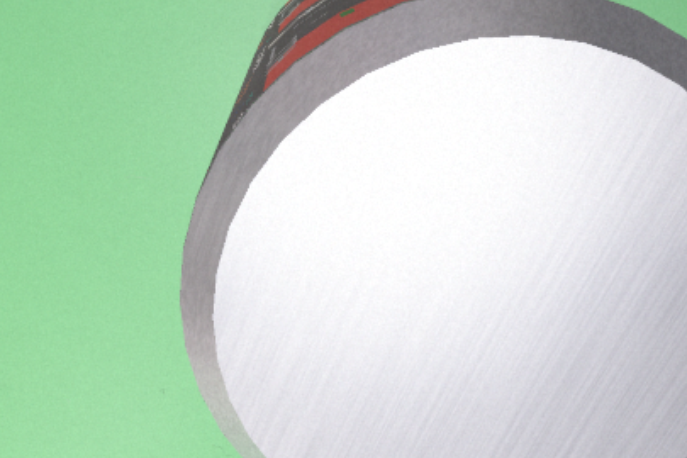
What is the distance that the fingertips are from the can at (x=480, y=245)? In inches, please. Just the number.
Answer:
1.5
How far does the hand have to reach forward to get level with the point at (x=209, y=44)? In inches, please. Just the number.
Answer:
4.1
Estimate the straight-line distance from the gripper tips to the point at (x=39, y=248). In inches, please. Just the number.
Answer:
4.9
If I want the fingers aimed exactly at the point at (x=209, y=44), how do I shift them without going forward? In inches, please.
Answer:
0.7 to the left; 1.3 up
